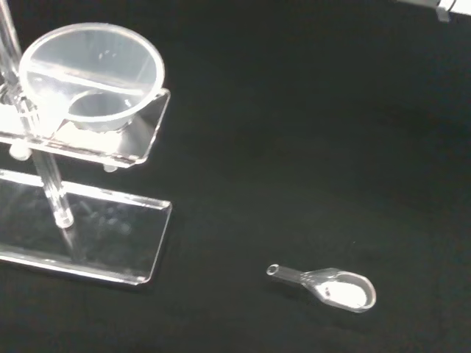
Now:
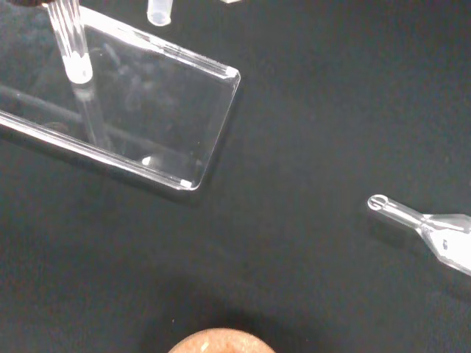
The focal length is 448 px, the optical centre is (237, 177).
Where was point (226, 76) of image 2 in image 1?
[162, 207]
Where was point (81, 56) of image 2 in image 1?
[64, 210]
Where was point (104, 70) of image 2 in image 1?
[80, 216]
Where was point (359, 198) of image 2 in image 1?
[262, 270]
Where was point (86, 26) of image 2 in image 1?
[67, 193]
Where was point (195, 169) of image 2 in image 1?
[146, 269]
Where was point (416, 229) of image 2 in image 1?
[302, 283]
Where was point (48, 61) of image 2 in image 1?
[43, 218]
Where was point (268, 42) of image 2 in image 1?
[189, 181]
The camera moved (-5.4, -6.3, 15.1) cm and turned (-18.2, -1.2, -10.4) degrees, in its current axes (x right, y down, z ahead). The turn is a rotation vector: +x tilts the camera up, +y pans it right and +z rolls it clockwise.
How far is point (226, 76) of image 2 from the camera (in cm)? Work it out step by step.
In image 1: (162, 207)
Lens distortion: small
Without the rotation = (162, 207) rotated by (18.2, 1.2, 10.4) degrees = (178, 49)
Parallax in x = 178 - 226 = -48 px
Pixels from centre = 178 - 237 = -59 px
Depth = (focal length · move right - pixels from centre · move ahead) / parallax = (448 · (-5.4) - (-59) · 15.1) / (-48) = (-2419.2 - (-890.9)) / (-48) = -1528.3 / (-48) = 31.8 cm
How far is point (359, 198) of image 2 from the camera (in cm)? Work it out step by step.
In image 1: (262, 270)
Lens distortion: small
Without the rotation = (262, 270) rotated by (18.2, 1.2, 10.4) degrees = (267, 131)
Parallax in x = 267 - 359 = -92 px
Pixels from centre = 267 - 237 = 30 px
Depth = (focal length · move right - pixels from centre · move ahead) / parallax = (448 · (-5.4) - 30 · 15.1) / (-92) = (-2419.2 - 453) / (-92) = -2872.2 / (-92) = 31.2 cm
